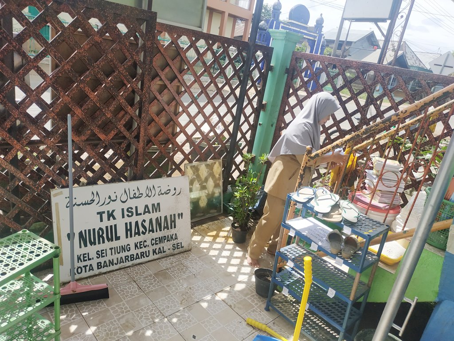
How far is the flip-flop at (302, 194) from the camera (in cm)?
191.6
